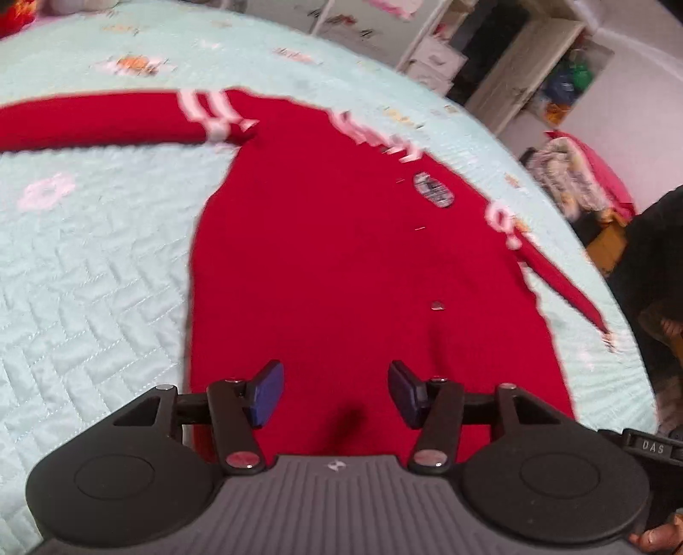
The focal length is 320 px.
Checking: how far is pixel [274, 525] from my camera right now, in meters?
0.047 meters from the camera.

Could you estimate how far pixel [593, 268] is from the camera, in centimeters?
Approximately 81.1 centimeters.

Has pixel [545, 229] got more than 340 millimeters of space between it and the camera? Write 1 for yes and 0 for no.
1

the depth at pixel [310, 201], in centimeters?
27.9 centimeters, roughly.

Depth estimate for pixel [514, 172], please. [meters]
Looks like 0.974 meters.

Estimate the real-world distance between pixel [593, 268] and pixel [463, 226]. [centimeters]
Roughly 81.9 centimeters.

